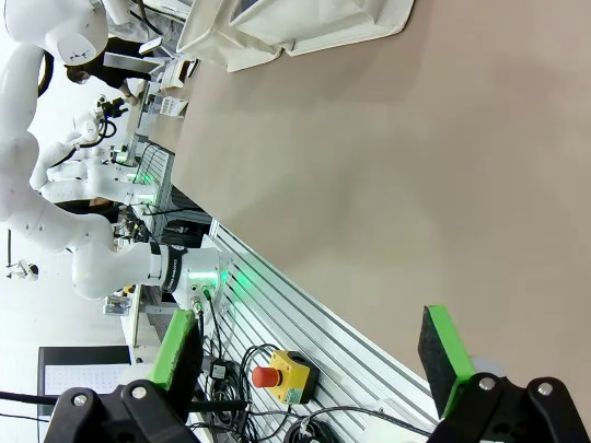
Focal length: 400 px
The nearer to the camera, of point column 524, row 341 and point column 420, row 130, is point column 524, row 341.
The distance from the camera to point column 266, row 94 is 66.9 cm.
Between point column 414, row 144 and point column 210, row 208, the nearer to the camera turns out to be point column 414, row 144.
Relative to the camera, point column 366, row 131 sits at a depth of 42.8 cm.
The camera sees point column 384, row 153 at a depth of 39.8 cm.
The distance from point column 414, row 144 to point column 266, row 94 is 37.6 cm.
